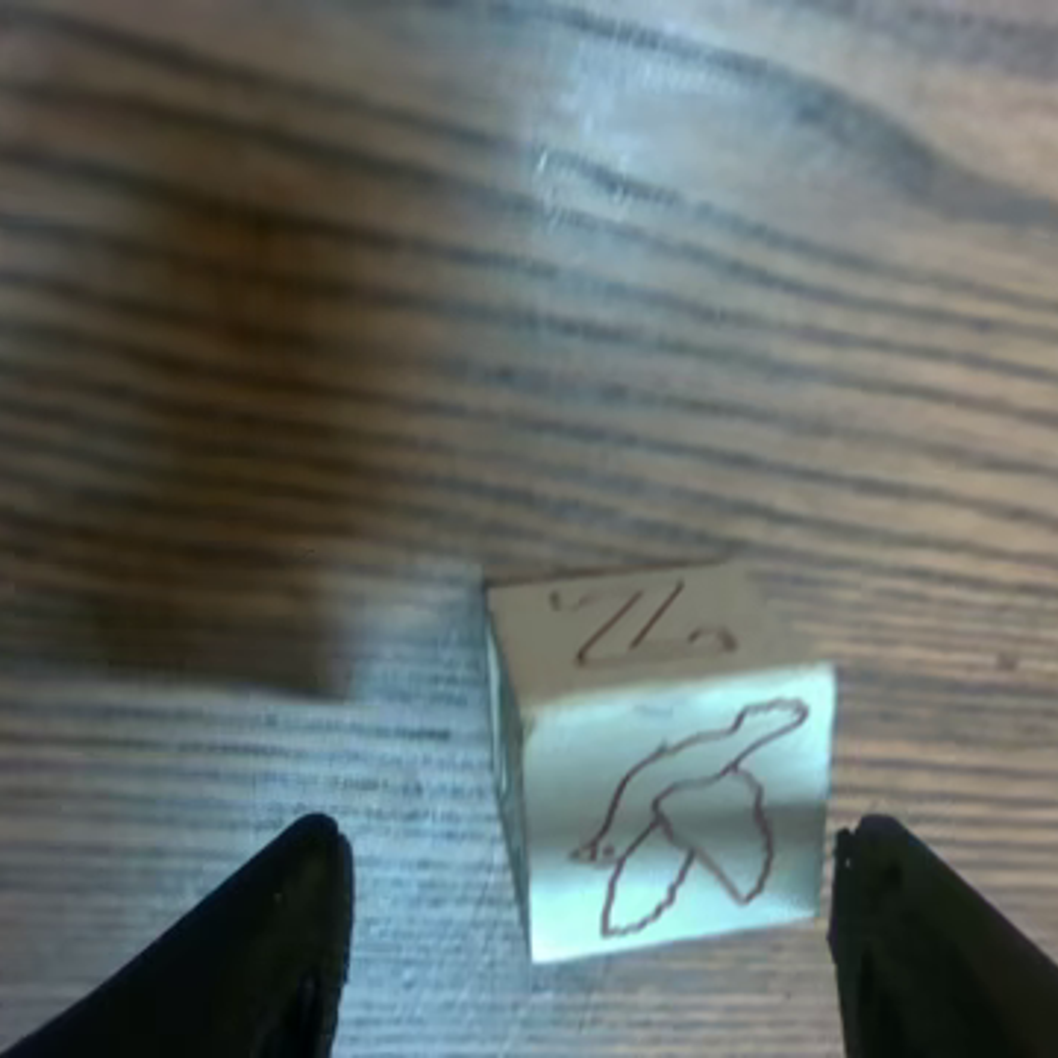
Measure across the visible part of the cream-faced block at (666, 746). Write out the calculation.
Physical size: about 3.9 cm
Edge pixels: (649, 572), (686, 935)
Apparent size = sqrt((686 - 649)^2 + (935 - 572)^2) = 365 px
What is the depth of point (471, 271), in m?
0.102
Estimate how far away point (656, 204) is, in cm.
10.4
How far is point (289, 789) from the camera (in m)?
0.116
